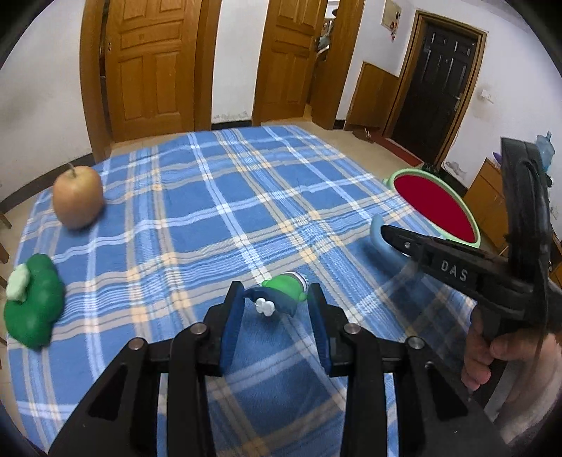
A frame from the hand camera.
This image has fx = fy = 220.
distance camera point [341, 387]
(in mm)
114 mm.
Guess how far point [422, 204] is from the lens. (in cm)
45.9 cm.
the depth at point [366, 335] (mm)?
69 mm.
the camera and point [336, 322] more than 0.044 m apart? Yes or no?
Yes.
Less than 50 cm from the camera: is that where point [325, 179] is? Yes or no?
Yes.
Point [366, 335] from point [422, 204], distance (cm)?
52.4 cm.
